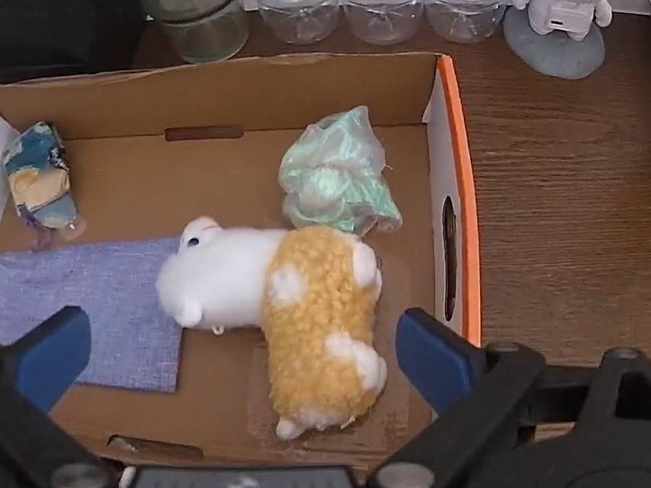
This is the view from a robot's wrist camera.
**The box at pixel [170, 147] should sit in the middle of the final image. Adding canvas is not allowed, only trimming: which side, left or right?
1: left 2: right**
2: right

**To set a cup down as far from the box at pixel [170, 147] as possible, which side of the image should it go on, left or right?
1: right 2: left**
1: right

